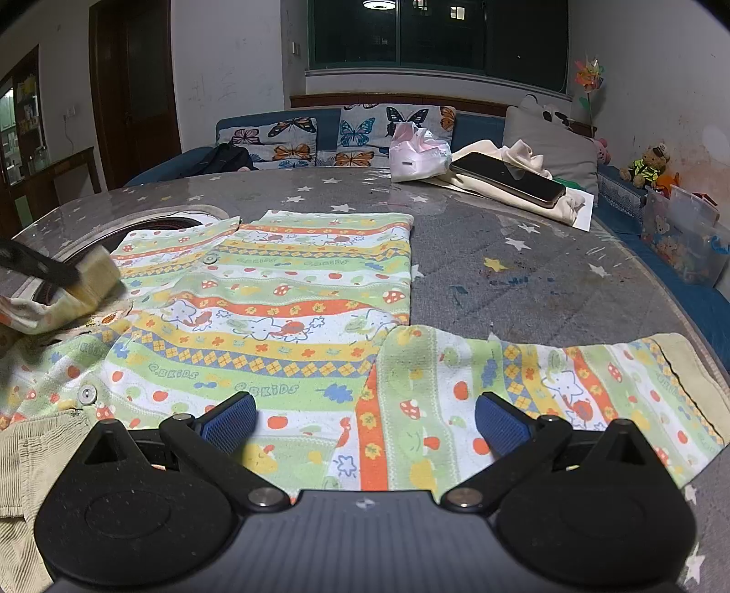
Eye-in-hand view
Tell me the distance from the viewpoint to the surface at (423,118). In meters, please.
=> I'd estimate 1.54 meters.
Of the surface at (467,74) and the surface at (556,423), which one is farther from the camera?
=> The surface at (467,74) is further.
What's the camera's distance to the surface at (199,123) (meters)?
=> 1.78 meters, roughly.
Which is closer to where the photo was taken from, the surface at (450,230) or the surface at (98,187)?
=> That's the surface at (450,230).
How far does the camera sit from the surface at (192,212) (meters)?
=> Close to 0.40 meters.
